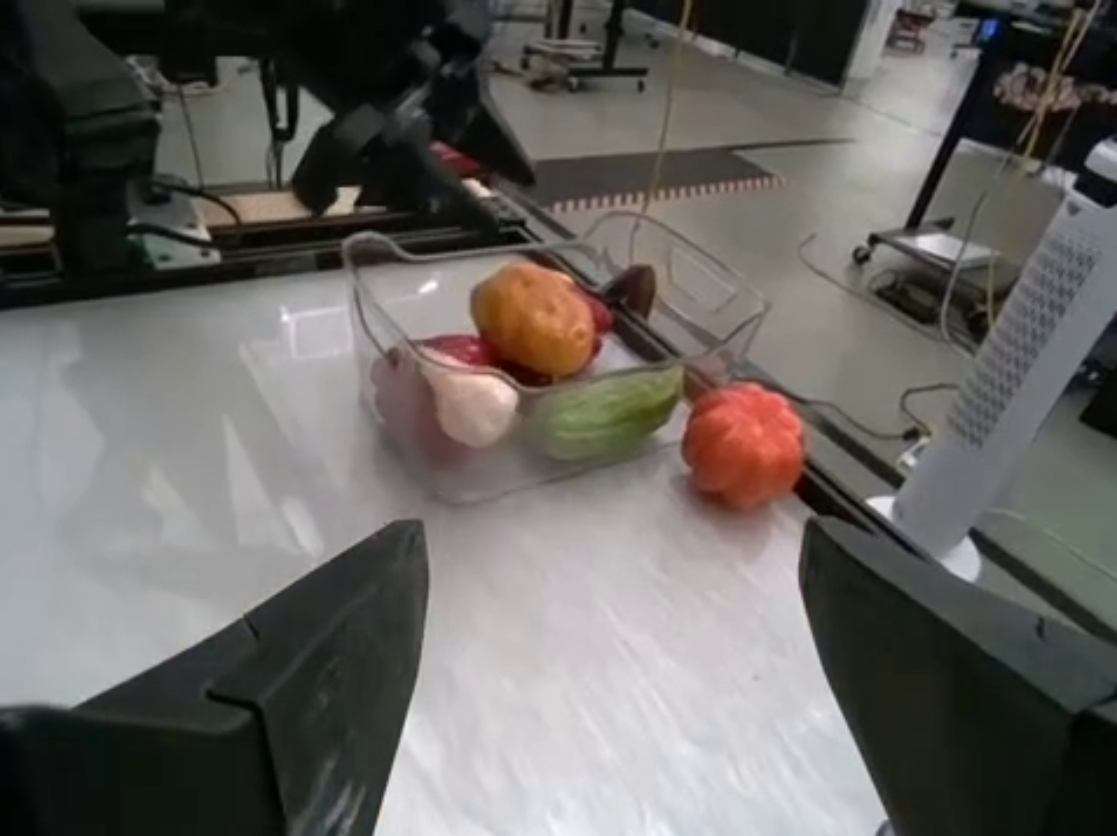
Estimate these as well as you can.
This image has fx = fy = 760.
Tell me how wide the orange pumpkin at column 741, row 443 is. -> 7.6 cm.
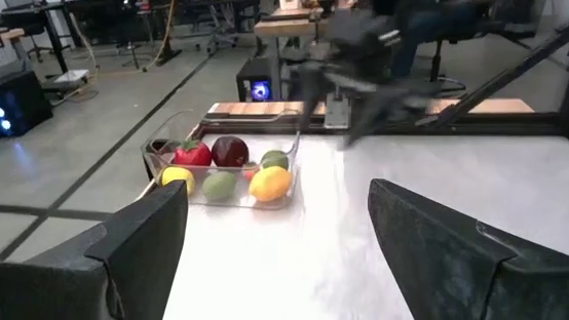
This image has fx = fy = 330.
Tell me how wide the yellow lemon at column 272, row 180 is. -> 7.2 cm.
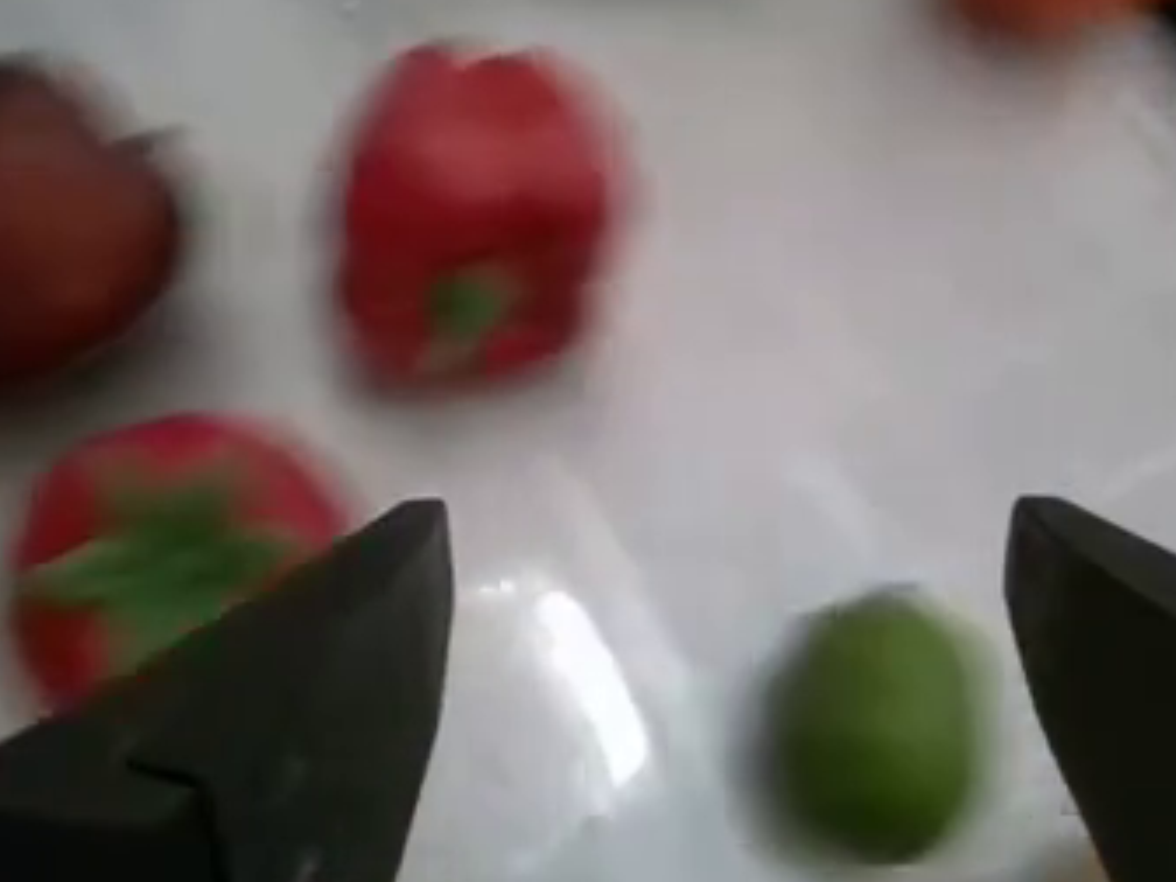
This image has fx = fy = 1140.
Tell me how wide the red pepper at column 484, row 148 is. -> 5.8 cm.
